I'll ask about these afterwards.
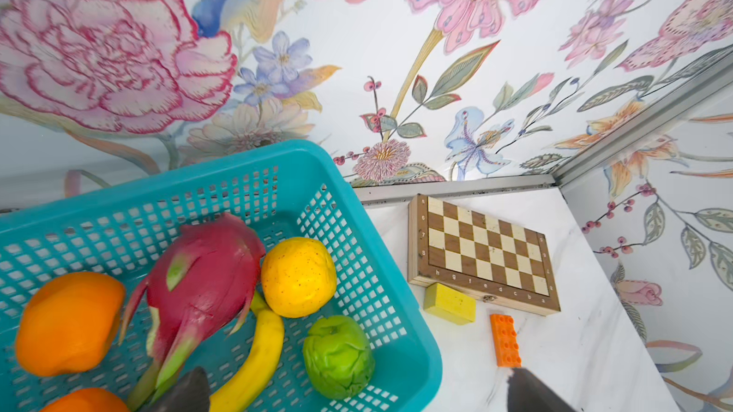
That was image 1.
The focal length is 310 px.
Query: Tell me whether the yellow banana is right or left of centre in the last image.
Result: left
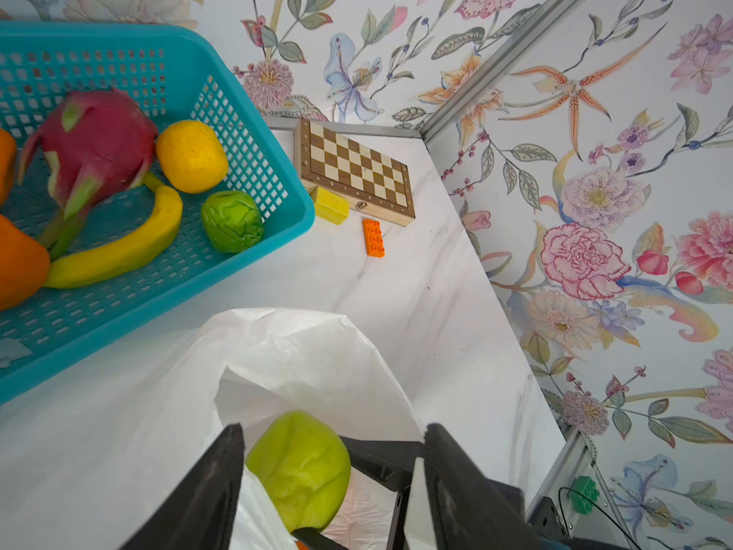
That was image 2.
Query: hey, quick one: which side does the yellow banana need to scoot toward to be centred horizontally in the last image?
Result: right
